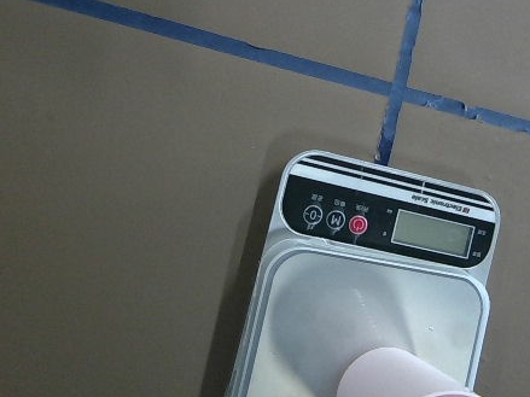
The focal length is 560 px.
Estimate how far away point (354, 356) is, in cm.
33.2
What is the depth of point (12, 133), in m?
0.313
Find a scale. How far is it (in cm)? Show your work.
Pixel: (377, 257)
Edges: (256, 281), (482, 337)
Apparent size = sqrt((482 - 256)^2 + (337 - 281)^2) = 233 px
True size ≈ 14.7 cm
Depth = focal length * true size / apparent size = 560 * 14.7 / 233 = 35.3 cm
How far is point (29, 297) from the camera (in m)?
0.317
